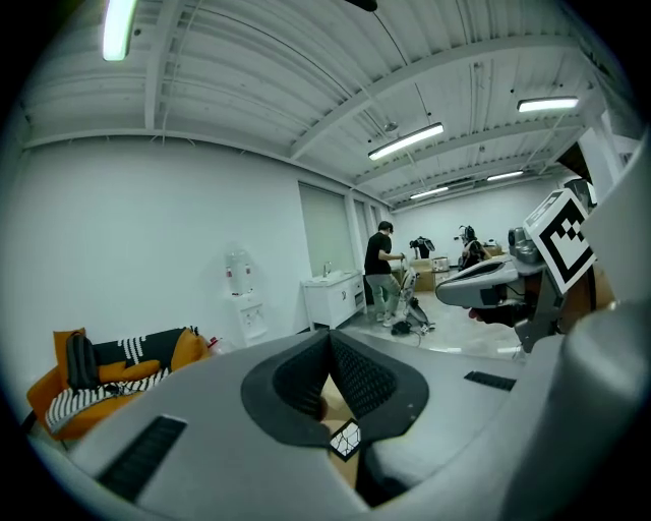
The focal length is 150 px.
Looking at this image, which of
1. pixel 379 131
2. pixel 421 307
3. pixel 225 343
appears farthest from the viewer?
pixel 421 307

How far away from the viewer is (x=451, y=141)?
1982 millimetres

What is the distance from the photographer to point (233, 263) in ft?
4.578

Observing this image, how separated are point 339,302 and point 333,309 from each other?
159 mm

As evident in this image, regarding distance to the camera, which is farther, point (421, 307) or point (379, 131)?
point (421, 307)

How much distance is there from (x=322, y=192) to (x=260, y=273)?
2.121 metres

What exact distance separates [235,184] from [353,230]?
2688 mm

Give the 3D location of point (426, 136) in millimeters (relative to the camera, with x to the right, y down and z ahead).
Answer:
(1380, -1665, 1563)

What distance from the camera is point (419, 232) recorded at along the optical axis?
5155 mm

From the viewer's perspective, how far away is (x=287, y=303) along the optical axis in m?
2.031

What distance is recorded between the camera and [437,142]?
2.114 meters

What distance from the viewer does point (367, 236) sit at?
437.7 cm

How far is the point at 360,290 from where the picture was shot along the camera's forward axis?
8.466 feet

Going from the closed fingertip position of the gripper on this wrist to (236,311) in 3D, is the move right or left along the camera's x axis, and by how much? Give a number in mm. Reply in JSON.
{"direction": "left", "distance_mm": 867}

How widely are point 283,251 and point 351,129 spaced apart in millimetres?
2048

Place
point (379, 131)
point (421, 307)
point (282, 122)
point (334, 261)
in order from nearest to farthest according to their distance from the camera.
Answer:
point (282, 122), point (379, 131), point (421, 307), point (334, 261)

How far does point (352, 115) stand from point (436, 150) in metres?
2.017

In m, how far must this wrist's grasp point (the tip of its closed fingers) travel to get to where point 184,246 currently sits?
1.793

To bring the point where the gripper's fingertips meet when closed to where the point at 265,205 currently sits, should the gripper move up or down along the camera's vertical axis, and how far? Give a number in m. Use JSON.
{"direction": "up", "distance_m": 0.767}

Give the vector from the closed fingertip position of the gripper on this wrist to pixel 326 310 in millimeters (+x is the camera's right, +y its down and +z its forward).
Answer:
(-14, 672, 1908)

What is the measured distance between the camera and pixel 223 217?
1519 mm

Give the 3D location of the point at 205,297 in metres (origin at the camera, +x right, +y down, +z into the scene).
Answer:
(-1.232, 0.412, 1.311)

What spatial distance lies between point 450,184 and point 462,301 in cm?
591.5

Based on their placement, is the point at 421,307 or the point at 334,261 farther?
the point at 334,261

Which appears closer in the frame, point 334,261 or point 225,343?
point 225,343

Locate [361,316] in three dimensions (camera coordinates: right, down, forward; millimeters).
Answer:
(611, 1037, 2537)

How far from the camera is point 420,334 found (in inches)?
63.41
